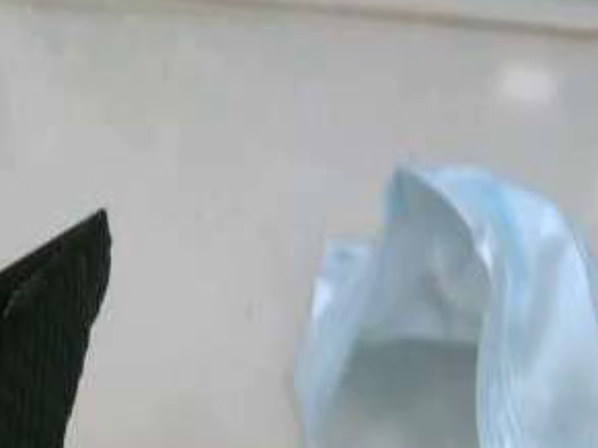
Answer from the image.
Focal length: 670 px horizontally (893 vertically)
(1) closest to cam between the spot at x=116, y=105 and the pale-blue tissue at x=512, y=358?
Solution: the pale-blue tissue at x=512, y=358
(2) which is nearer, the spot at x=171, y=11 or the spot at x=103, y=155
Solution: the spot at x=103, y=155
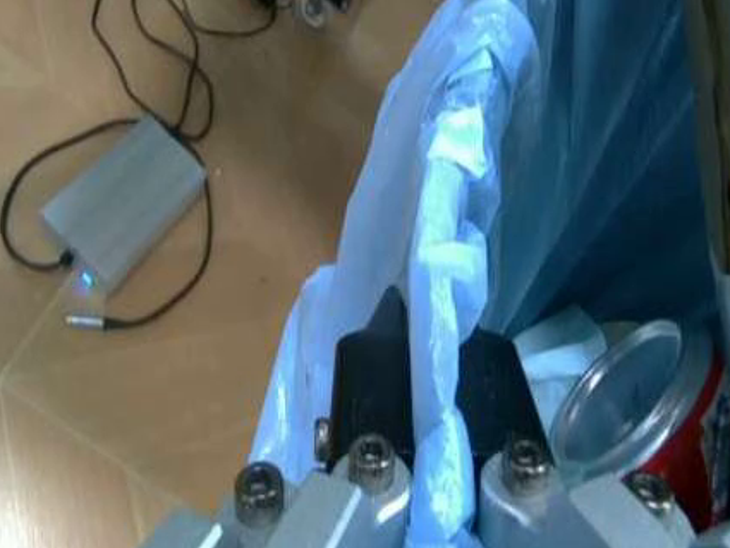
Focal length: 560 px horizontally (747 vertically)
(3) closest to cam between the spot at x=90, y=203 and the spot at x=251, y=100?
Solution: the spot at x=90, y=203
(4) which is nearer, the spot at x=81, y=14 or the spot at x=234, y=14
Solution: the spot at x=81, y=14
